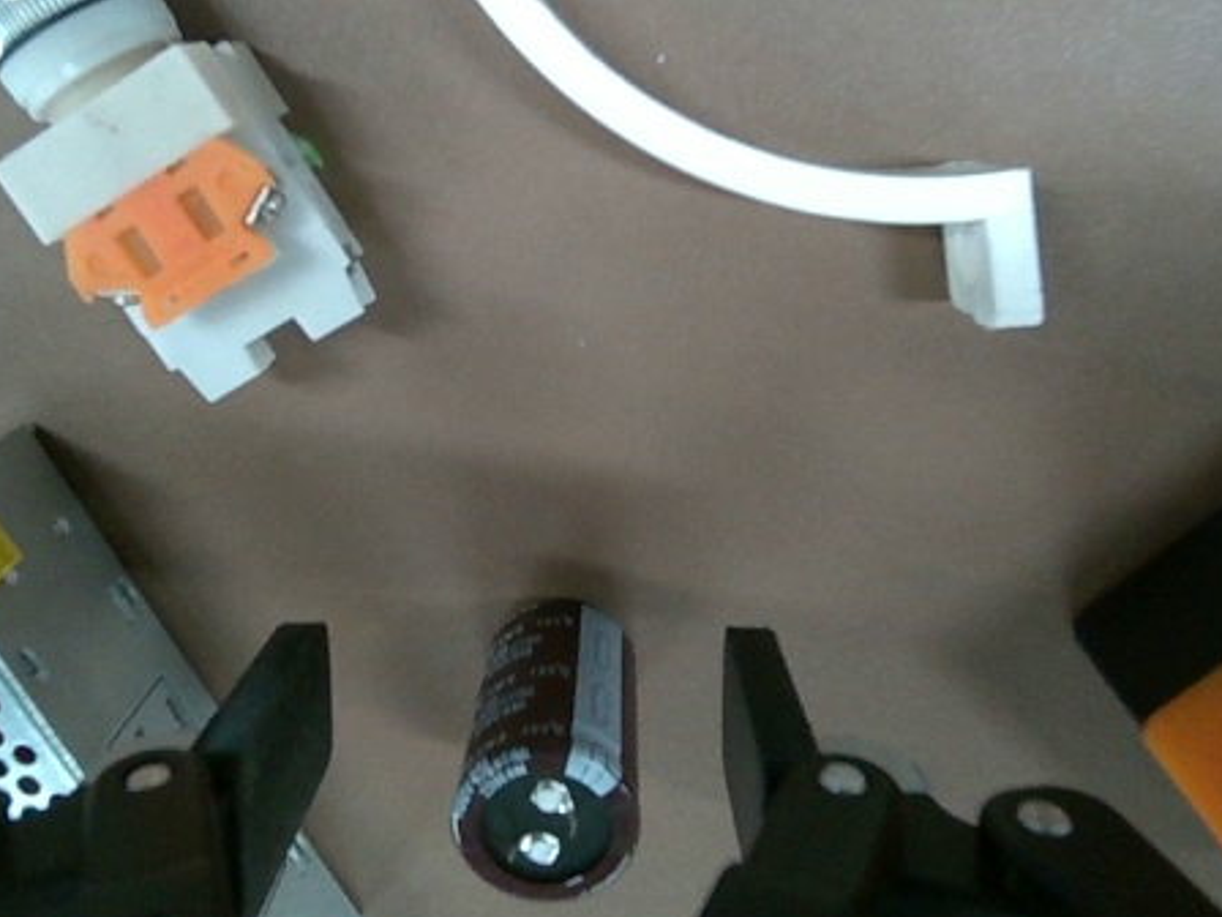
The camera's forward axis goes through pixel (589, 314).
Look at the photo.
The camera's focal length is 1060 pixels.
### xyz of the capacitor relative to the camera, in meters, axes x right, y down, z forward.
(-0.006, 0.068, 0.166)

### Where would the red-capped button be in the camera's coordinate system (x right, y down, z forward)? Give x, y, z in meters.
(-0.066, -0.021, 0.157)

